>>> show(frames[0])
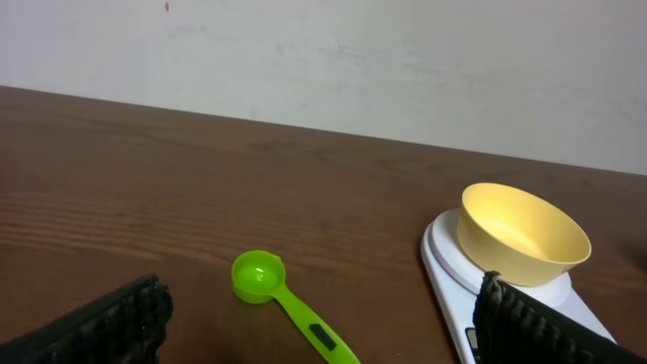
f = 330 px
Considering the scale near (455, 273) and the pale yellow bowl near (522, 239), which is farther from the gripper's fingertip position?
pale yellow bowl
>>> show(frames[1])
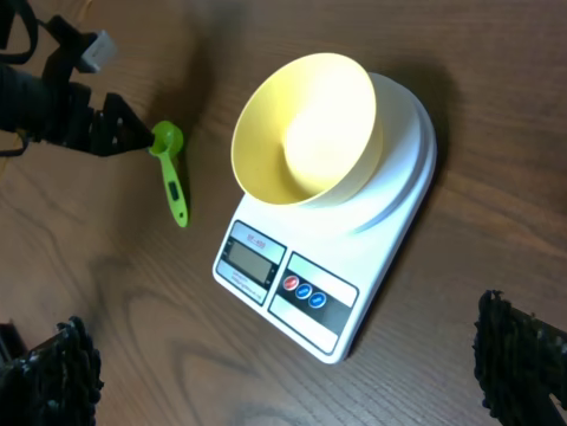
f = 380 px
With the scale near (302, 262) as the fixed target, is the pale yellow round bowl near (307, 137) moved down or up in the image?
down
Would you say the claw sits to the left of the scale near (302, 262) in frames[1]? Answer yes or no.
yes
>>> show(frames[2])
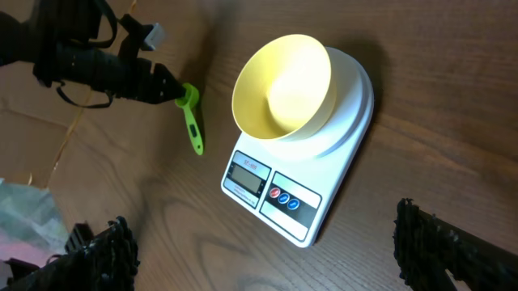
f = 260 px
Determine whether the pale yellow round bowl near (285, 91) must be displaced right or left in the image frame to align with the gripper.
left
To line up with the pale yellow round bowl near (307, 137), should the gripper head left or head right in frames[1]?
right
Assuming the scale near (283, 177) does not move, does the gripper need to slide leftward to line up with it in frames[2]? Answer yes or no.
no
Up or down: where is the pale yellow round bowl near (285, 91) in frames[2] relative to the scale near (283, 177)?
up
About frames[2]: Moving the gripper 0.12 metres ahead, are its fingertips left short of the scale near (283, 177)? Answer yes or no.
yes
